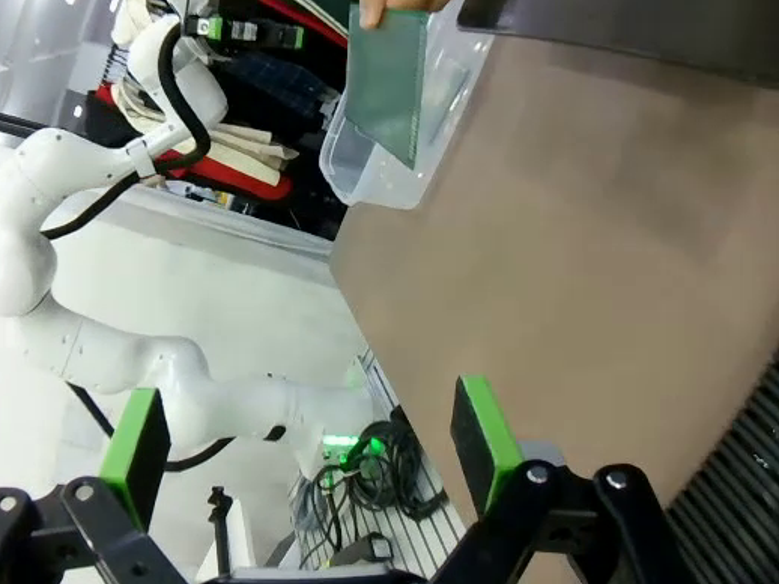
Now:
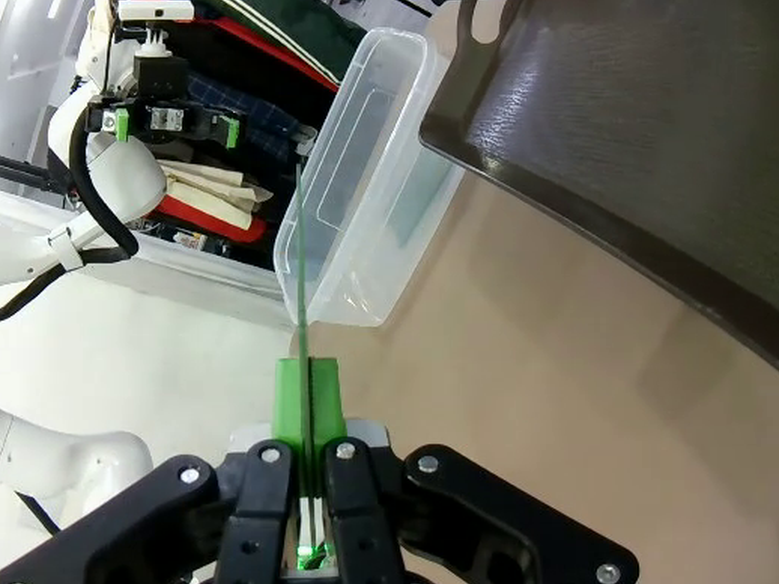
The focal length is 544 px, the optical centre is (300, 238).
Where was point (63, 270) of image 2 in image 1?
[137, 178]
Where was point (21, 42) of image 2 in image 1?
[42, 27]
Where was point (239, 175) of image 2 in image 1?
[268, 134]
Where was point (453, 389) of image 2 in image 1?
[478, 237]
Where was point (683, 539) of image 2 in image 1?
[667, 286]
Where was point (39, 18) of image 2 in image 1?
[59, 4]
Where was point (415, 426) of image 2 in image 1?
[449, 277]
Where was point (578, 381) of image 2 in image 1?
[574, 200]
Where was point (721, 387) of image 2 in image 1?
[676, 174]
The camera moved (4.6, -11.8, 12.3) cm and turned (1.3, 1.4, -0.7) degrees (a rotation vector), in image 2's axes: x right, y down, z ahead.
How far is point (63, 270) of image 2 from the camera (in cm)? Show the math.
Same point in image 1: (137, 178)
Lens distortion: too large to triangulate
Depth by eye ≈ 67.3 cm
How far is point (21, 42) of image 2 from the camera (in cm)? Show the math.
Same point in image 1: (42, 27)
Lens distortion: too large to triangulate
Depth by eye ≈ 395.8 cm
